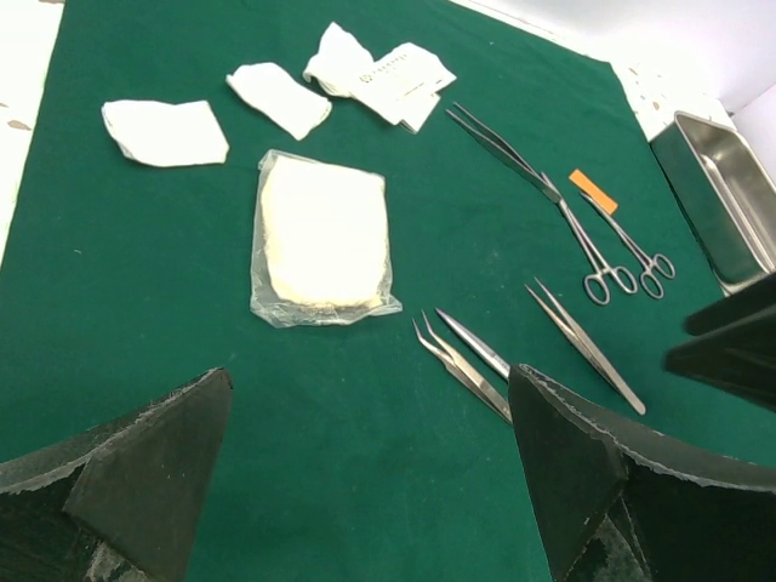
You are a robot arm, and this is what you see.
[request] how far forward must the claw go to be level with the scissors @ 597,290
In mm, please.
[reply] Close to 197 millimeters.
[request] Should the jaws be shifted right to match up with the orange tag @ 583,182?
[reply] yes
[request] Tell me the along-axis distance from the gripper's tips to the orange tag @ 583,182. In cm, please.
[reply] Roughly 32.6 centimeters.
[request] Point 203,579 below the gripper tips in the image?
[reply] Yes.
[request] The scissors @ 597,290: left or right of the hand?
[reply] The answer is right.
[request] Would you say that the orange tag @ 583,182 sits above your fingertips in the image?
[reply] Yes.
